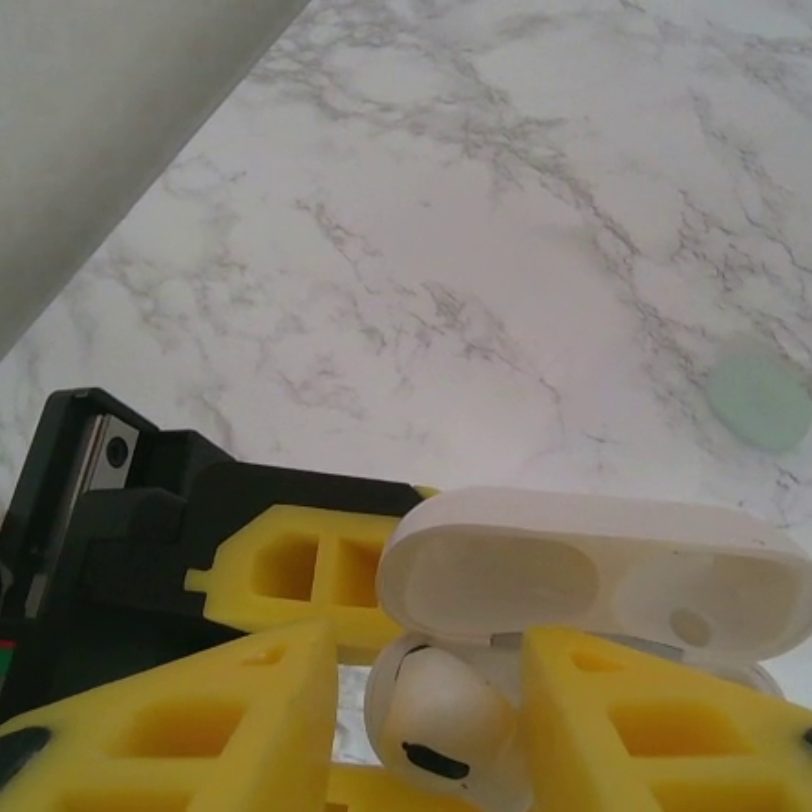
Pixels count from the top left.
How wide does the small pale green bud measure? Measure in millimeters.
Answer:
63 millimeters
Which is the far one, the small pale green bud or the white charging case?
Answer:
the small pale green bud
Figure out whether the white earbud or the marble table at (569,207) is nearer the camera.
Answer:
the white earbud
